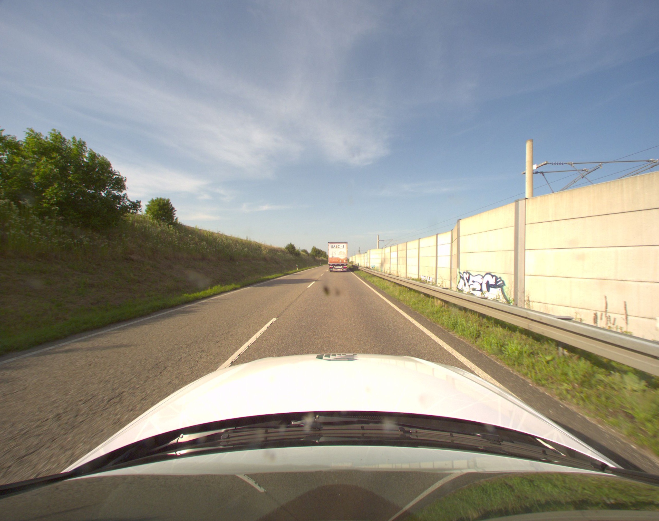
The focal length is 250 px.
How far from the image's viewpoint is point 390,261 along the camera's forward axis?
141 feet

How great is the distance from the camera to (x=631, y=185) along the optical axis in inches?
281

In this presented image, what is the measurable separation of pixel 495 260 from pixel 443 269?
10.1 metres

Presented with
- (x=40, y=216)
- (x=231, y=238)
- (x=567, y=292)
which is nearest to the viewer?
(x=567, y=292)

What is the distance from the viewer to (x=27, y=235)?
1006cm

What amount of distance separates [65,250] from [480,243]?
19.0 m

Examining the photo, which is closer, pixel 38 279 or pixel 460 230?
pixel 38 279

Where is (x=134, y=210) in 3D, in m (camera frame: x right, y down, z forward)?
(-11.40, -2.88, 14.73)

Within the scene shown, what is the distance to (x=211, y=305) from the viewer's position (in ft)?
29.5

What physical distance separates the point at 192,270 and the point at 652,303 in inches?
833

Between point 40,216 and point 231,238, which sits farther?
point 231,238

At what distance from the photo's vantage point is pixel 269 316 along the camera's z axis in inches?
274

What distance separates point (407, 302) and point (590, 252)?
6068 millimetres

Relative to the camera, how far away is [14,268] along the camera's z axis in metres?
8.37

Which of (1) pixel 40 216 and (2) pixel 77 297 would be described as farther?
(1) pixel 40 216

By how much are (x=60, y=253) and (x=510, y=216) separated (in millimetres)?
18796

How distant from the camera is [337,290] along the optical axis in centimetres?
1317

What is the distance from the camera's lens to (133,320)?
22.3 feet

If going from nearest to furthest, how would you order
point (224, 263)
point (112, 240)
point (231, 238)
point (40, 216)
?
point (40, 216), point (112, 240), point (224, 263), point (231, 238)

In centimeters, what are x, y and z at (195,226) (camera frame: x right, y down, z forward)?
(-1439, -356, 2697)

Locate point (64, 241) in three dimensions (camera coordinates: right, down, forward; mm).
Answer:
(-11461, -820, 10931)

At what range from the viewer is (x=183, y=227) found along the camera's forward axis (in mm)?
24804

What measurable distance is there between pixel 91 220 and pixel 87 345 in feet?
36.3
